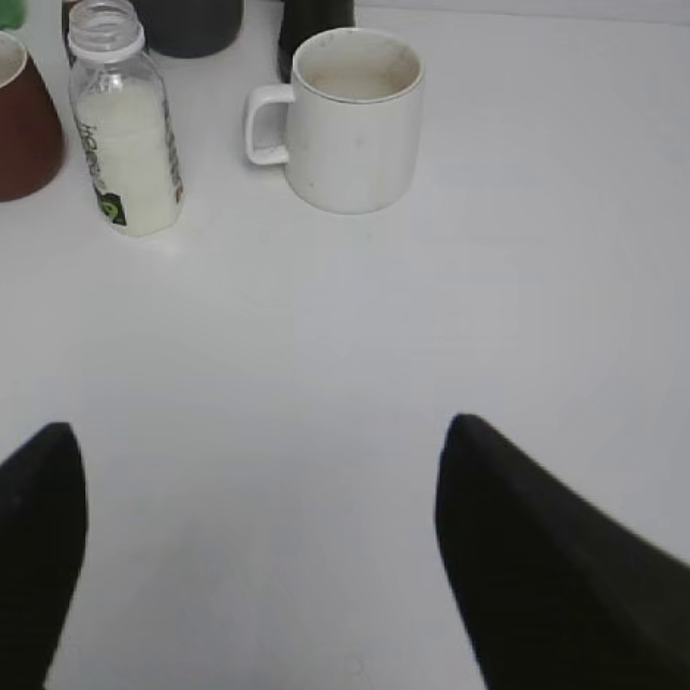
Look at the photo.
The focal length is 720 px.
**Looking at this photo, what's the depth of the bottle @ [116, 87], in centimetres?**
38.7cm.

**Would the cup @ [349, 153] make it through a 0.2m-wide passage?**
Yes.

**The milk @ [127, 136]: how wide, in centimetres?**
5.1cm.

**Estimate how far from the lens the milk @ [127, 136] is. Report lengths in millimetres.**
403mm.

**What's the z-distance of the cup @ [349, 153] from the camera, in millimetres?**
441mm.

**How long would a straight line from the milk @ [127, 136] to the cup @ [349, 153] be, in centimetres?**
13.3cm.

